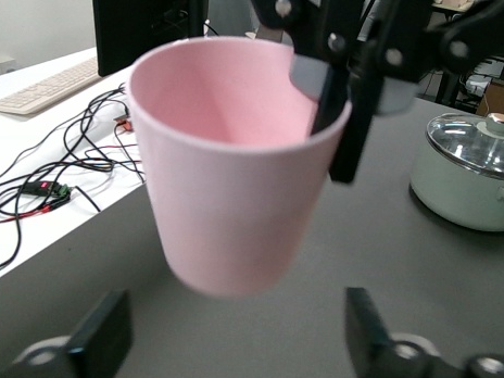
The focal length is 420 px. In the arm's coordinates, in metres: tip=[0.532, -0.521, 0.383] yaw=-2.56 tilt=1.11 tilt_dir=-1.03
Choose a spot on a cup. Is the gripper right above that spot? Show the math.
Cup: pixel (236, 167)
Going straight down, the gripper lands: below the image
Error right in the image ~ -0.003 m
Error up in the image ~ 0.008 m
Image right, in the arm's axes = (cos(yaw), sin(yaw)) = (cos(-2.56), sin(-2.56)) = (-0.836, -0.549)
Image up, in the arm's axes = (-sin(yaw), cos(yaw)) = (0.549, -0.836)
Move = error right * image right + error up * image up = -0.003 * (-0.836, -0.549) + 0.008 * (0.549, -0.836) = (0.007, -0.005) m
Target = tip + move = (0.532, -0.521) + (0.007, -0.005) = (0.539, -0.526) m
Distance to move = sqrt(0.007**2 + (-0.005)**2) = 0.009 m
Lined up (within 0.02 m)? 0.009 < 0.02, so yes
